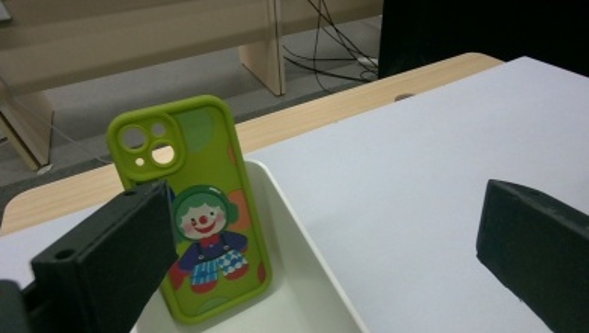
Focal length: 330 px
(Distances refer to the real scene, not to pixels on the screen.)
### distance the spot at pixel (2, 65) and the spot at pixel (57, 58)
The distance is about 17.3 centimetres.

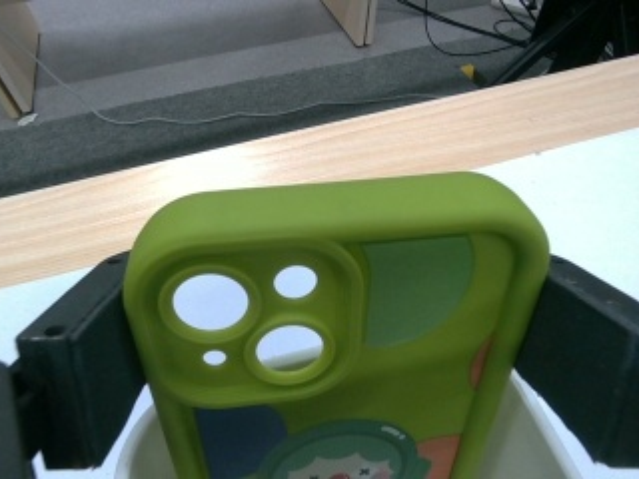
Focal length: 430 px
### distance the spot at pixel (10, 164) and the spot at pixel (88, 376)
The distance is about 145.8 centimetres.

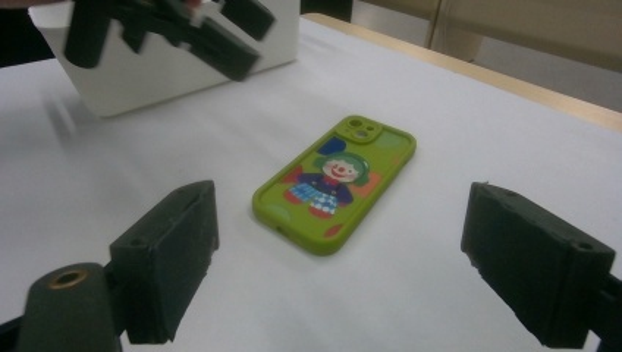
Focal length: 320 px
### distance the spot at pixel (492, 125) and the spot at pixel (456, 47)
The distance is about 179.6 centimetres.

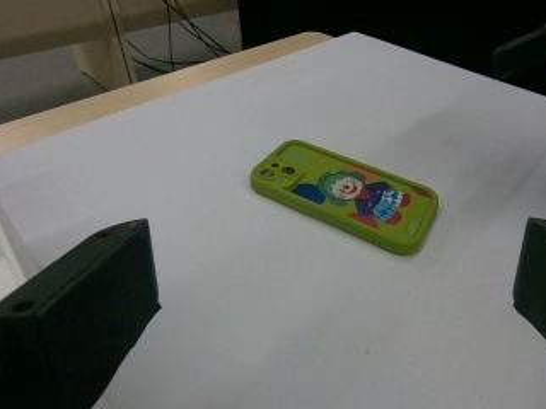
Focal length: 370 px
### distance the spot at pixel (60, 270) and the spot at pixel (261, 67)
The distance is about 48.9 centimetres.

